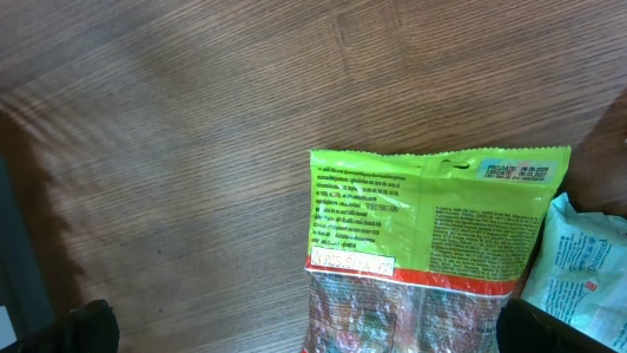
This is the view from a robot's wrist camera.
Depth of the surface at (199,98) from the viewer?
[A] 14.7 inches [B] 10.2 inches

[B] 10.2 inches

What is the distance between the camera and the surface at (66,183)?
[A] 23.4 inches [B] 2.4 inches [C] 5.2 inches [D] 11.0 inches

[D] 11.0 inches

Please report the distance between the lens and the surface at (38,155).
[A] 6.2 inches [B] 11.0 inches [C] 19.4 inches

[B] 11.0 inches

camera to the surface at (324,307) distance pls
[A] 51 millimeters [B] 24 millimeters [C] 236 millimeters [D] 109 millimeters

[C] 236 millimeters

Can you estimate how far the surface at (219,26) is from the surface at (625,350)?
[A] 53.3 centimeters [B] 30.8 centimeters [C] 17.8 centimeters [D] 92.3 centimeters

[B] 30.8 centimeters

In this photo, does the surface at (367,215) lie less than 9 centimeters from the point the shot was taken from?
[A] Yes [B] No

[B] No

